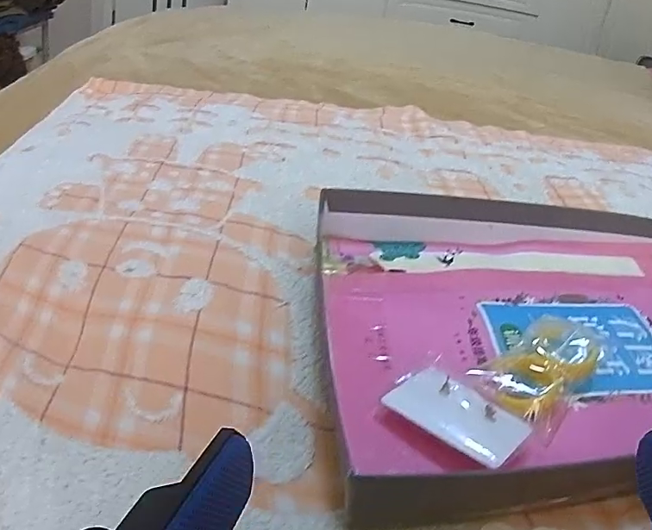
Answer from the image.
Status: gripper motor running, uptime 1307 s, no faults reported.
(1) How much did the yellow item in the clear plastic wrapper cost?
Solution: The photo doesn't show what it cost, so I can't tell.
(2) Relative to the camera, is the shallow box located at [510, 495] farther off than point [87, 172]? Yes or no?
Solution: no
(3) what is distance of the point located at [454, 426] to the camera
Give it in cm.
Solution: I'd estimate 22.6 centimetres.
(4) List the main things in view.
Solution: Patterned cloth, open box, white card, plastic-wrapped yellow item, gripper tips, white cabinetry
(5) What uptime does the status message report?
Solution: The reported uptime is 1307 s.
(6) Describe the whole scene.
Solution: An open, shallow box with a pink interior sits on an orange and white patterned cloth spread over a tan surface. Inside the box are a small white card, a yellow item in clear plastic and a blue printed panel with white characters. White panelled furniture or cabinetry is visible in the background, and dark gripper tips show at the bottom edge.
